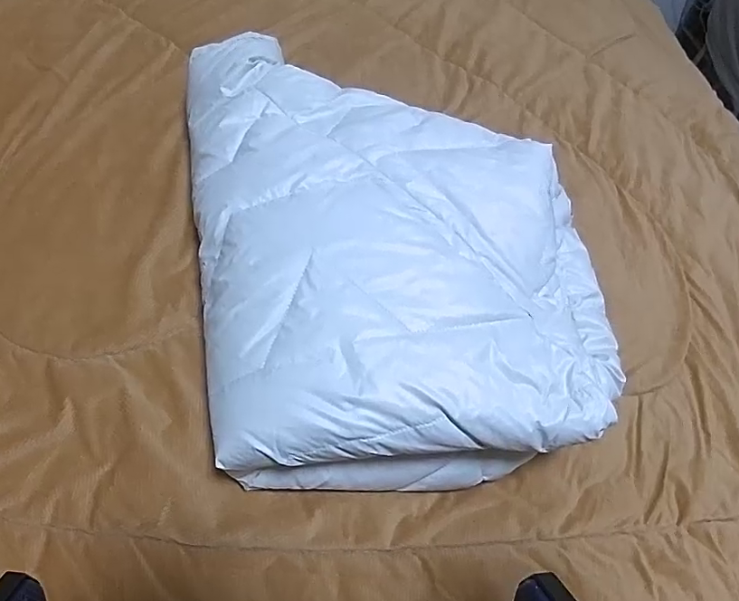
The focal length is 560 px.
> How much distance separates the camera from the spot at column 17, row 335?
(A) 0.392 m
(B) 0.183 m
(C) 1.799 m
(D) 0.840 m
A
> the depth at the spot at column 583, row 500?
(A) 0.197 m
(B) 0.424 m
B
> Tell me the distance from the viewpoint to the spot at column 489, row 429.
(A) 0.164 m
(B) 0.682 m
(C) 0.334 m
C
